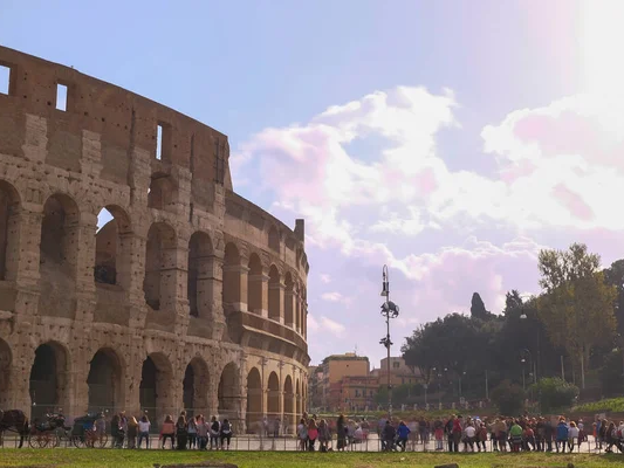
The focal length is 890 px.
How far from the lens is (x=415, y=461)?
25.3 metres

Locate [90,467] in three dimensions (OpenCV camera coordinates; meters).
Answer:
(-4.74, 5.00, 19.09)

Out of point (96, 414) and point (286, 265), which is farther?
point (286, 265)

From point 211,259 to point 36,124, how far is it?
403 inches

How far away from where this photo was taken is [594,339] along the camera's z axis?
251ft

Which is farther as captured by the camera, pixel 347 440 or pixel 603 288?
pixel 603 288

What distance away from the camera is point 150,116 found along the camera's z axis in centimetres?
3570

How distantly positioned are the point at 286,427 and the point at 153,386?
6022 millimetres

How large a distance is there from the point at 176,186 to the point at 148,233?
233 cm

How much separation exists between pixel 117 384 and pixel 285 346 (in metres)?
14.1

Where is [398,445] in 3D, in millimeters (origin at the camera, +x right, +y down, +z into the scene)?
(3099, 7559, 31810)

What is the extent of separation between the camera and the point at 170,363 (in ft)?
116

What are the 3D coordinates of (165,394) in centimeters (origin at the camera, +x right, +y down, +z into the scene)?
(-584, 642, 3554)

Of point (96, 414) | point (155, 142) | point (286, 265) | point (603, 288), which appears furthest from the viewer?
point (603, 288)

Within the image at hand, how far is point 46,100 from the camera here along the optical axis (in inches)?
1248

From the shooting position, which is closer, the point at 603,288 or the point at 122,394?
the point at 122,394

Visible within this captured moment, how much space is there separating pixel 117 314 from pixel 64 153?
6221 mm

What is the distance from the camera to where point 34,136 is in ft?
103

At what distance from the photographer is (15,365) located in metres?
29.4

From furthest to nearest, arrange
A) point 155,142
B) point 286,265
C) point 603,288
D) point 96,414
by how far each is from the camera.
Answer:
point 603,288 → point 286,265 → point 155,142 → point 96,414

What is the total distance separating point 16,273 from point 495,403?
169 ft

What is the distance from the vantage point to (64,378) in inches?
1226

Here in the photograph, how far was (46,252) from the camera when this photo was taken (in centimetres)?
3472
